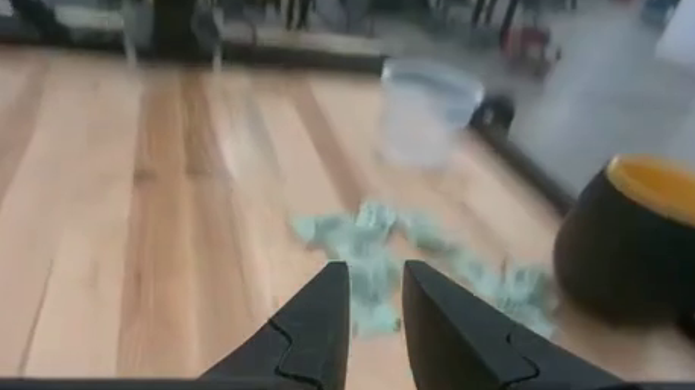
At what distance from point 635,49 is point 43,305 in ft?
16.267

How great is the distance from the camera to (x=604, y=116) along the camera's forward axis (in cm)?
346.1

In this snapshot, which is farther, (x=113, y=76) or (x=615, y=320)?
(x=113, y=76)

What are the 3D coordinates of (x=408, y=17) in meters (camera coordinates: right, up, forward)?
(0.498, 1.455, 4.060)

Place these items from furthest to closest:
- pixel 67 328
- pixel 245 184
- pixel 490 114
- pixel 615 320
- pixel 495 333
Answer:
1. pixel 490 114
2. pixel 245 184
3. pixel 615 320
4. pixel 67 328
5. pixel 495 333

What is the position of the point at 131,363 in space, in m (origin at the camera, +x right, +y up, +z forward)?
(-0.117, -0.091, 0.261)

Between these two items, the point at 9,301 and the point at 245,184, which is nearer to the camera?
the point at 9,301

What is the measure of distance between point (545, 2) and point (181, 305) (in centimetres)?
477.2

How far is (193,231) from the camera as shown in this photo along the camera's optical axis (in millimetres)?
363

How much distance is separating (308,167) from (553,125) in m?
2.982

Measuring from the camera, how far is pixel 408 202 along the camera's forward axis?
0.460 metres

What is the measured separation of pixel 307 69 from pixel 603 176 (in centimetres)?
46.3

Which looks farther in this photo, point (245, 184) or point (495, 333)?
point (245, 184)

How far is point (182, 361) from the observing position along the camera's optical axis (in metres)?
0.269

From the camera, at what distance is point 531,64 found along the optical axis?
4.152 m

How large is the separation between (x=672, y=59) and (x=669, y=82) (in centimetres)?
18.7

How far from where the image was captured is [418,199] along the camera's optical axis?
0.470 m

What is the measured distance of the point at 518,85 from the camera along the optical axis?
3.683 metres

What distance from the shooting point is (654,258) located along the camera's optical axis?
32.0 centimetres

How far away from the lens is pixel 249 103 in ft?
1.872

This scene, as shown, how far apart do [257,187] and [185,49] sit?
1.002ft

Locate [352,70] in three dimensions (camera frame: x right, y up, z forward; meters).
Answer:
(0.007, 0.187, 0.743)

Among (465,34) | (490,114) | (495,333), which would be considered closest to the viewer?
(495,333)
